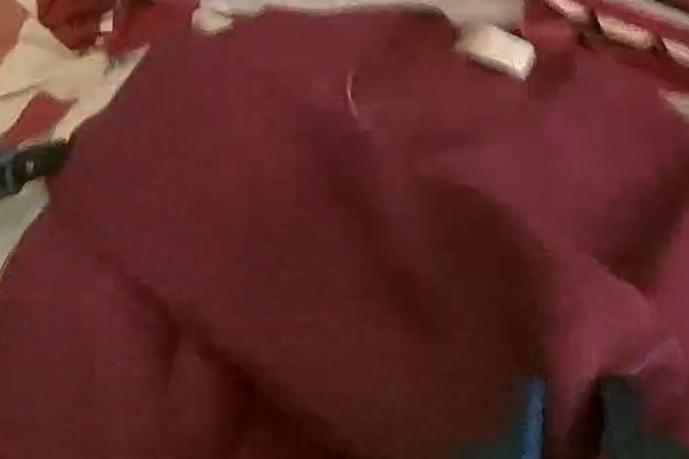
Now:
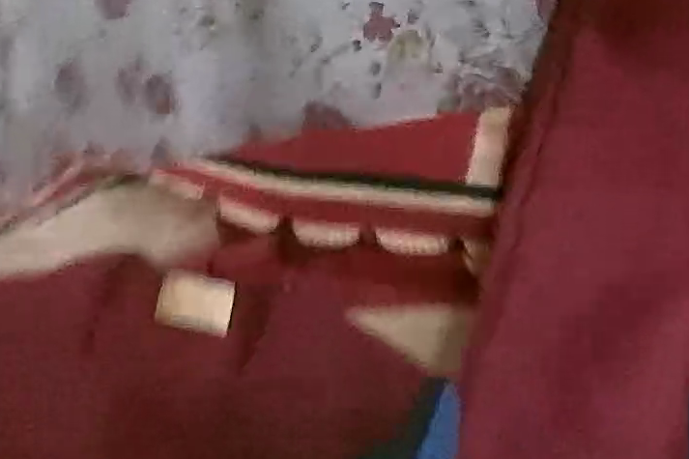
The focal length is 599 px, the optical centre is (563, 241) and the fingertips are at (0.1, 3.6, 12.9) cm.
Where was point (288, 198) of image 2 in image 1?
out of view
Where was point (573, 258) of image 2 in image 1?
out of view
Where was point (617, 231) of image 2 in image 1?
out of view
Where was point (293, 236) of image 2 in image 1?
[596, 25]
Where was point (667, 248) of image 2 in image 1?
out of view
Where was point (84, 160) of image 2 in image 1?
out of view
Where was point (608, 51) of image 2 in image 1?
out of view
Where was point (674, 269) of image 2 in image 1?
out of view
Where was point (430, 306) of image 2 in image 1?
out of view
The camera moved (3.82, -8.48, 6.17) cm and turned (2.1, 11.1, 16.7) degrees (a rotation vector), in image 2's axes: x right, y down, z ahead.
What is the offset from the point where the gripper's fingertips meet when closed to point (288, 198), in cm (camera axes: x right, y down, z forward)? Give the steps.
Match in image 1: out of view, so can't triangulate
Depth by eye ≈ 21.9 cm
Right of the camera ≈ -10.9 cm
Down from the camera ≈ -1.7 cm
From the fingertips = (right, down, depth) - fingertips = (-10.9, -1.7, 21.9) - (0.1, 3.6, 12.9) = (-11.0, -5.3, 9.0) cm
Would closing now pinch that exact spot? no
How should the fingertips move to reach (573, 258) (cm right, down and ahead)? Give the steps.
Match in image 1: out of view, so can't triangulate
Depth by eye ≈ 20.4 cm
Right of the camera = (x - centre x) × depth / focal length = (573 - 563) × 20.4 / 599 = 0.3 cm
Down from the camera = (y - centre y) × depth / focal length = (258 - 241) × 20.4 / 599 = 0.6 cm
From the fingertips = (right, down, depth) - fingertips = (0.3, 0.6, 20.4) - (0.1, 3.6, 12.9) = (0.2, -3.0, 7.5) cm
Would closing now pinch that exact spot? no
